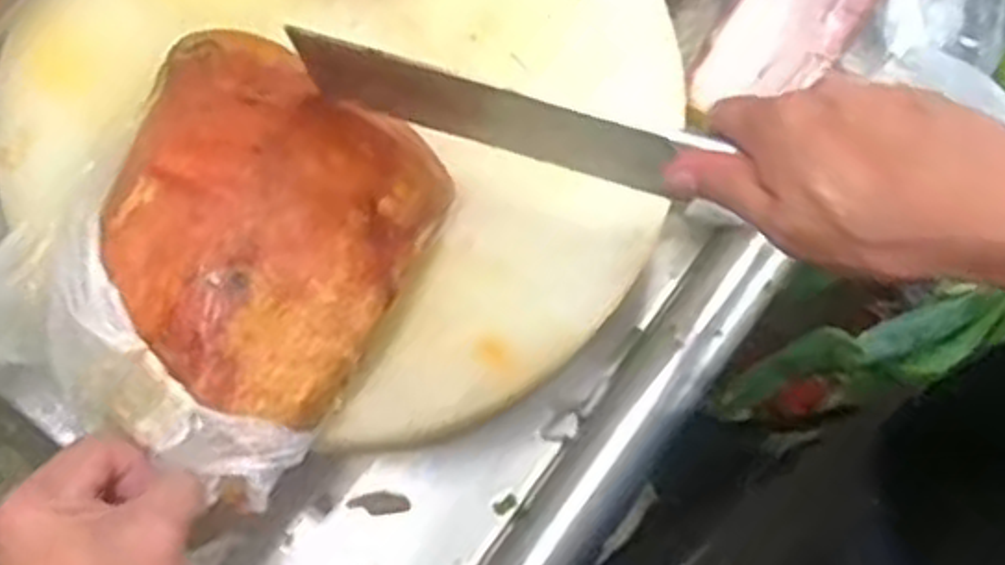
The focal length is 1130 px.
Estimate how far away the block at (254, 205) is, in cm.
54.8
